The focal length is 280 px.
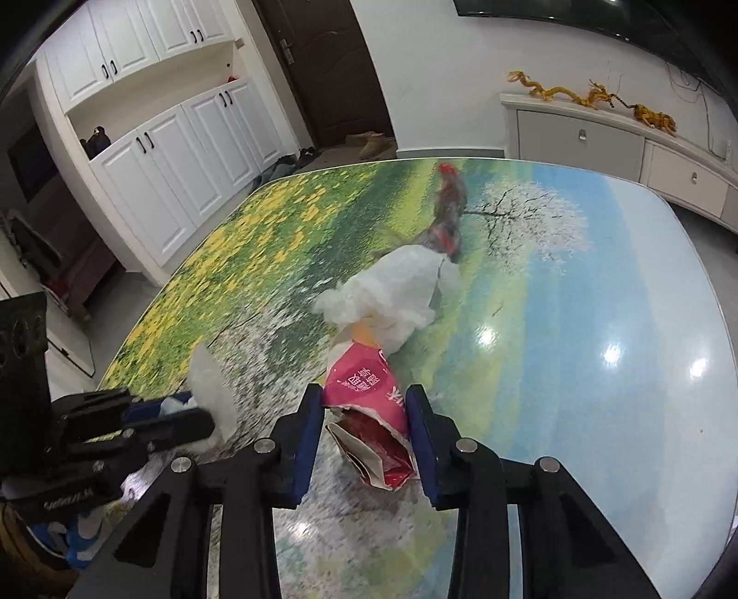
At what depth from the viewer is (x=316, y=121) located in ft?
6.315

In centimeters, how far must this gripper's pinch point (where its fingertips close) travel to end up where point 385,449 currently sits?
2.8

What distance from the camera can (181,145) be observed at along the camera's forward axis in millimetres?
1224

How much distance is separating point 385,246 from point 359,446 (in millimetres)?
151

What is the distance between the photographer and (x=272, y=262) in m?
0.245

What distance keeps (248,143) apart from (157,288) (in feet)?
4.064

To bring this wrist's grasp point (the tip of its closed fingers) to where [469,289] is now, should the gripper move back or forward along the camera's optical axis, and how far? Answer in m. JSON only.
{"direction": "forward", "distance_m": 0.032}

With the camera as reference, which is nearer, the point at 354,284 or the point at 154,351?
the point at 354,284

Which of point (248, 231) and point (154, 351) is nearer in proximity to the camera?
point (154, 351)

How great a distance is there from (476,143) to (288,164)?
142.7cm

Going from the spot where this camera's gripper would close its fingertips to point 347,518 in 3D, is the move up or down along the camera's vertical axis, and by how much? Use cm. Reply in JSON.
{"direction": "down", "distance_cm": 4.9}

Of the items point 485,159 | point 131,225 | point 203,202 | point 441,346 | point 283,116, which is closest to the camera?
point 441,346

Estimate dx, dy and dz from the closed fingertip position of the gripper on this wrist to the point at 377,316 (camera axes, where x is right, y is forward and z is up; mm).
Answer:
(5, 7, 39)

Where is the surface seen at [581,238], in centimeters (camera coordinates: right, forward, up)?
(16.1, 15.9, 6.2)

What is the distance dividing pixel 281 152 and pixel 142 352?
2339mm

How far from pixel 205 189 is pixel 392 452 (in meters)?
1.966

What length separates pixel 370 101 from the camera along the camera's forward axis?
162.4cm

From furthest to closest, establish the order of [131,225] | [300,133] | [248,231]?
1. [300,133]
2. [131,225]
3. [248,231]

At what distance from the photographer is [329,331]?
17.3 centimetres

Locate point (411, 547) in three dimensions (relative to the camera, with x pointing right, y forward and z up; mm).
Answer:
(19, 87, -92)

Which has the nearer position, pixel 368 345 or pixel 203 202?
pixel 368 345

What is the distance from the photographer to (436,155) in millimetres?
1312

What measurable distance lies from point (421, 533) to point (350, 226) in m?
0.234

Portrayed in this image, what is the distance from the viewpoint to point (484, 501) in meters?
0.055

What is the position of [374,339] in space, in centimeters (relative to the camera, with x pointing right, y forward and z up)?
(0.5, 13.4, -0.9)

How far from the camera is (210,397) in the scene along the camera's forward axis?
12.6cm

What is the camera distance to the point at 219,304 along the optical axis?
0.232m
